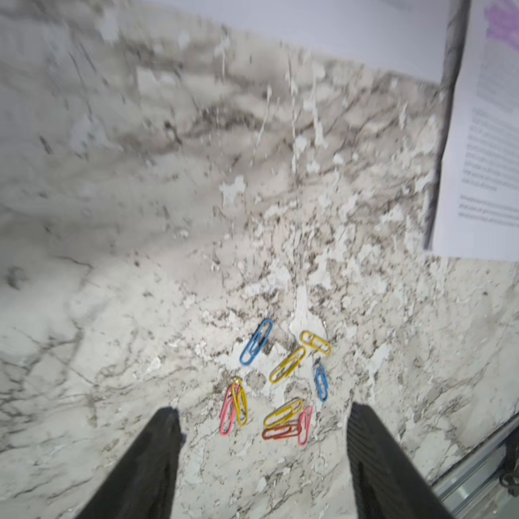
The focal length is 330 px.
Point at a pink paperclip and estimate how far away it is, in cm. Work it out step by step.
Location: (227, 416)
Edges: (226, 435), (229, 385)
Size in pixels = √((229 - 226)² + (435 - 385)²) = 50 px
Actual size ≈ 2.8 cm
Distance = focal length × actual size / size in pixels = 330 × 2.8 / 50 = 18.5 cm
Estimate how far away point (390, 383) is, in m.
0.252
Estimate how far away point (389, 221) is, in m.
0.230
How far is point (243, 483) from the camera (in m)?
0.198
